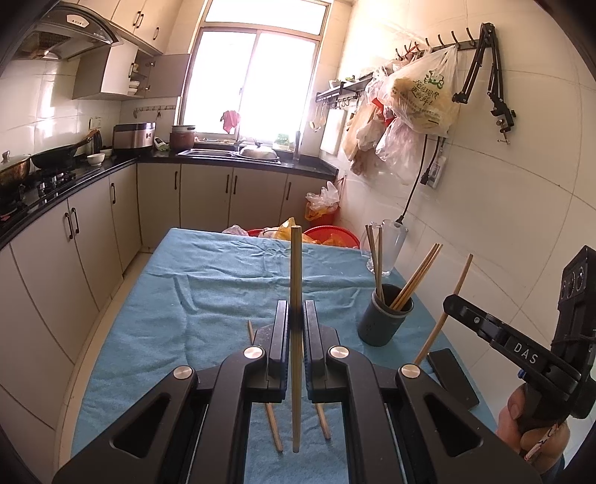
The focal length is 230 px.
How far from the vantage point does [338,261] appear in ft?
2.139

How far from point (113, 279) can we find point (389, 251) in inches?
60.00

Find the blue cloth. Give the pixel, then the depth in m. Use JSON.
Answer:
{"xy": [209, 298], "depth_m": 0.416}

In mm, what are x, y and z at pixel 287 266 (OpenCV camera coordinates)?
(-22, 45, 579)

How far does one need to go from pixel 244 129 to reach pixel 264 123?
0.591ft

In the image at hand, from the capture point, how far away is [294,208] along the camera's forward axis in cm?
160.4

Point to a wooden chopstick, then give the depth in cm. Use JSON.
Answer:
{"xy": [296, 261], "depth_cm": 10.9}

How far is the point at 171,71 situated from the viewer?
131.2 centimetres

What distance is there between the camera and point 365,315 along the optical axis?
41.0 cm

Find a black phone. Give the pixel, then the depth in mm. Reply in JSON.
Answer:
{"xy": [453, 376], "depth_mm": 325}

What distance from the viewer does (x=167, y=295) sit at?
0.392 metres

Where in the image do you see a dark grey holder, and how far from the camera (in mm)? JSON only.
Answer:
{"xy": [384, 320], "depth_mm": 364}

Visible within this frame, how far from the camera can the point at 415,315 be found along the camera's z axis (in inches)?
19.66

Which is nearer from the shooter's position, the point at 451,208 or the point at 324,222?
the point at 451,208

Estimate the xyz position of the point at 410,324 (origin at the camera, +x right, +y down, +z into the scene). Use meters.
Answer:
(0.267, 0.178, 0.468)

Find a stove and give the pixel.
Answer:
[48, 182]

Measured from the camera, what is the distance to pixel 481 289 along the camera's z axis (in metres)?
0.457

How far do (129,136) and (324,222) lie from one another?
1.474 meters

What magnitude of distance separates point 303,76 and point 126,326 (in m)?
2.185

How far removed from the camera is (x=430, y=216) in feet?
2.240

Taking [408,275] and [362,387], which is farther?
[408,275]

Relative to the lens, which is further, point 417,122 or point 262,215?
point 262,215

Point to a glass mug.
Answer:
(391, 242)
